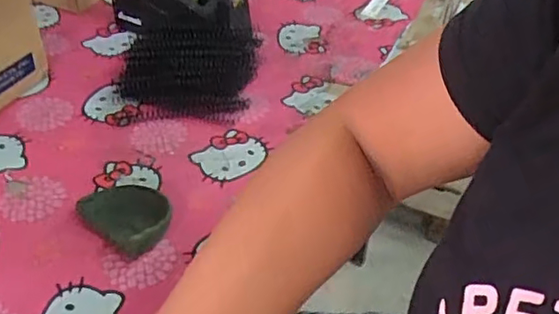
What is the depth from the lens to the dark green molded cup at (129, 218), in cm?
56.7
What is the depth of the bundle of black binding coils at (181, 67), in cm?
72.7
